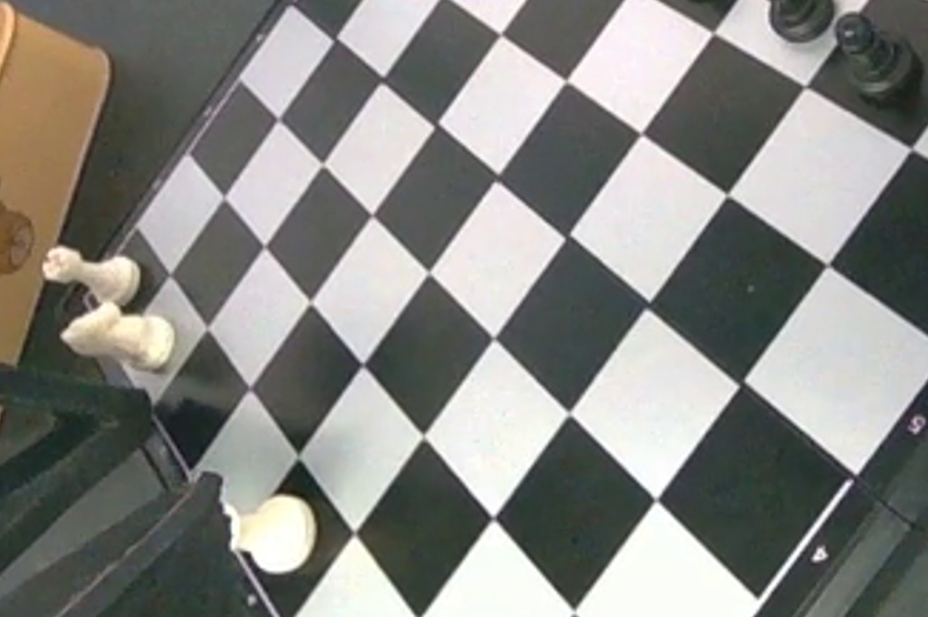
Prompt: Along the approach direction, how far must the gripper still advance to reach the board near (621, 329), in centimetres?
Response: 15.2 centimetres

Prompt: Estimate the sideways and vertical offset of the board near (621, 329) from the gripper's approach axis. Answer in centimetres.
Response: right by 0.1 centimetres, down by 8.2 centimetres

